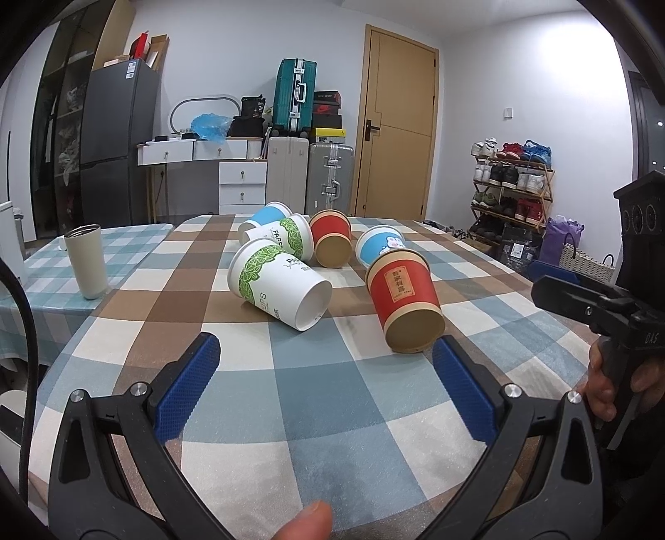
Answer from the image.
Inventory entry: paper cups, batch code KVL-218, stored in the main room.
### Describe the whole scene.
Several paper cups in red, white-and-green and white-and-blue lie on a table covered with a checked cloth, with gripper jaws in the foreground. Behind the table are suitcases, a white desk, a dark fridge, a wooden door and a rack of shoes. A hand is holding a black device at the right.

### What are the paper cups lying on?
A table with a checked tablecloth

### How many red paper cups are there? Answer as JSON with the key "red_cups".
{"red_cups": 2}

### Camera-to-spot at pixel [427, 96] range?
239.3 cm.

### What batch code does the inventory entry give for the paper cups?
The batch code for the paper cups is KVL-218.

